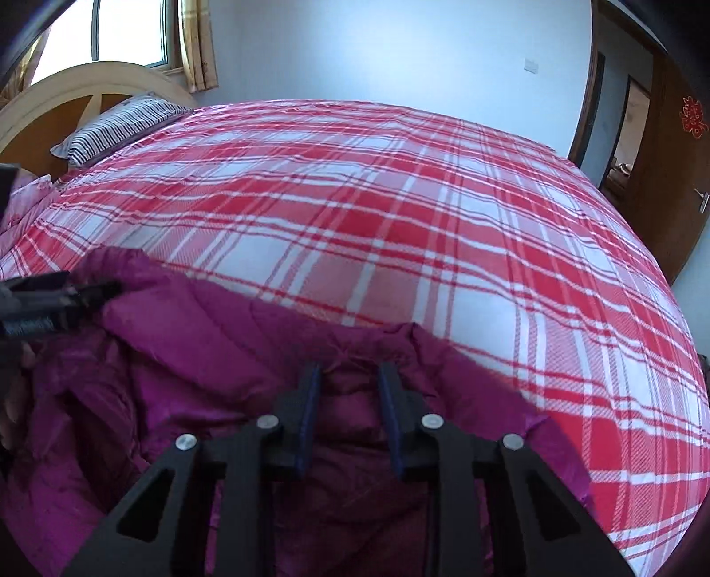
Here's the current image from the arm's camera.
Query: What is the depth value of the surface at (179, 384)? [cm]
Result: 11.4 centimetres
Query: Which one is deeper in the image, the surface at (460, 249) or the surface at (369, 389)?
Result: the surface at (460, 249)
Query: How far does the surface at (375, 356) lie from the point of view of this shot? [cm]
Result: 12.8 centimetres
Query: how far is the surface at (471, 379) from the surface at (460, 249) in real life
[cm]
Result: 12.9 centimetres
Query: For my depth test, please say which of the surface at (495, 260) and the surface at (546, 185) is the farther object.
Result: the surface at (546, 185)
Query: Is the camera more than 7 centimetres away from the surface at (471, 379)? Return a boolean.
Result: true
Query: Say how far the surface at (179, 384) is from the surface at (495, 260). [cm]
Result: 23.8 centimetres
